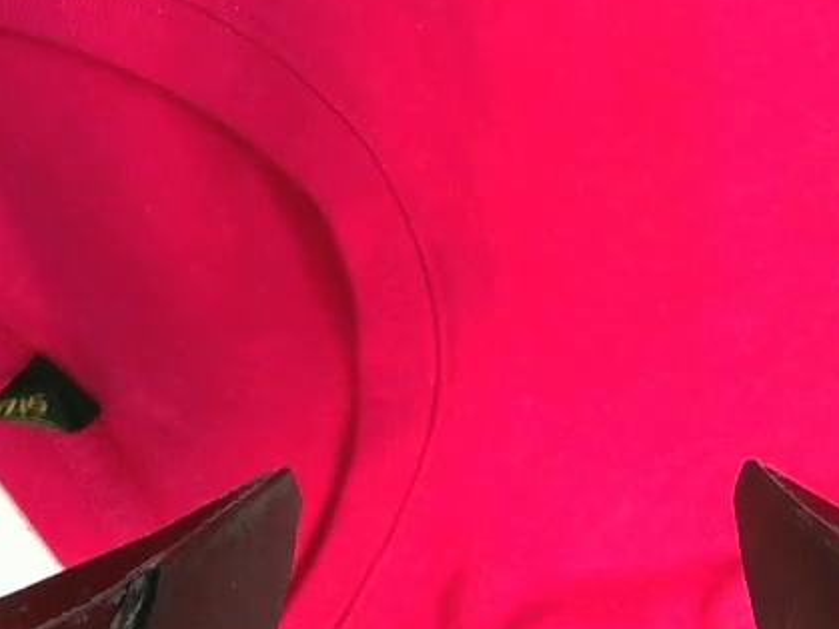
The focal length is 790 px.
> tcp to the ribbed collar at (401,307) along the approach axis, how far
Answer in cm. Digits only.
5.0
> Relative to the gripper, how far over to the left or right is the ribbed collar at (401,307) (cm)?
left by 2.6
> Does the small dark neck label at (33,393) appear on the right-hand side relative to the gripper?
No
